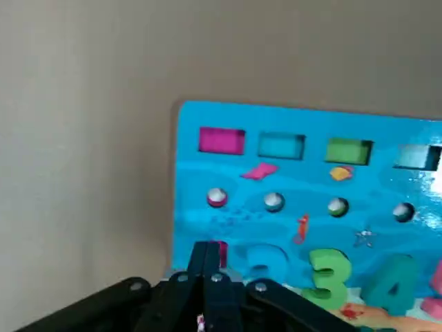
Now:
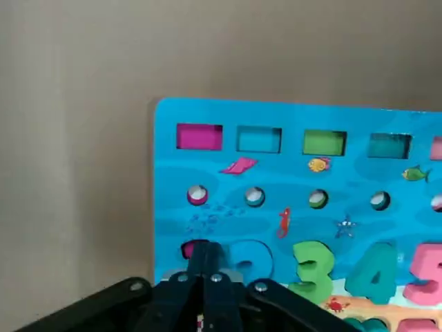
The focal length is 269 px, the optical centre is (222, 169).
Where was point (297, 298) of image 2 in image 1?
on the gripper
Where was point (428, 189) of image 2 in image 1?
out of view
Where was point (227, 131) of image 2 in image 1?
moved
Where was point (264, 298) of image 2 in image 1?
on the gripper
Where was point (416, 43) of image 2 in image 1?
out of view
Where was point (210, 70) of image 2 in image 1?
out of view
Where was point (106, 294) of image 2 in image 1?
on the gripper
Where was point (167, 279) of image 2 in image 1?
on the gripper
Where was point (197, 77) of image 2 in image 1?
out of view
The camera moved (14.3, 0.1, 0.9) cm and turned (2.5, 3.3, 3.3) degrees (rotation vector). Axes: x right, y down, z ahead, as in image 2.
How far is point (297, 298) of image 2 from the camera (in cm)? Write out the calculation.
In image 1: it moves with the camera, so can't triangulate
Depth by eye ≈ 9.5 cm
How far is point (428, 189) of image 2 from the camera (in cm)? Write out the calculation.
In image 1: out of view, so can't triangulate
Depth by eye ≈ 15.5 cm
